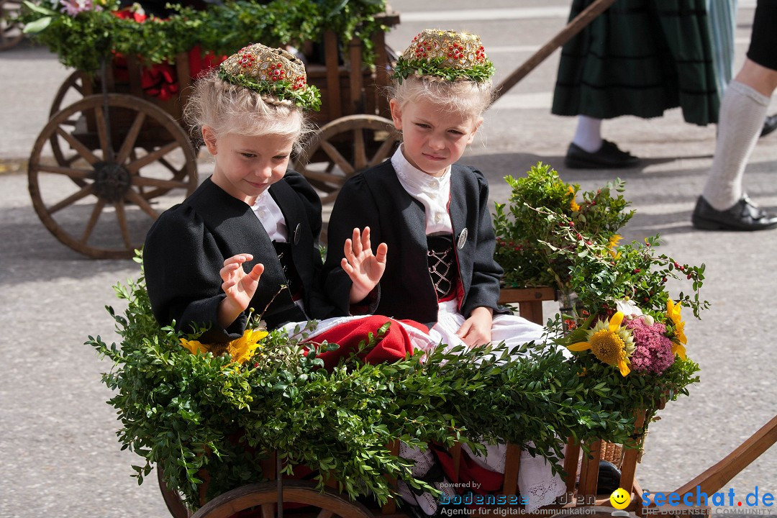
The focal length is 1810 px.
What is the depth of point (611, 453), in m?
4.566
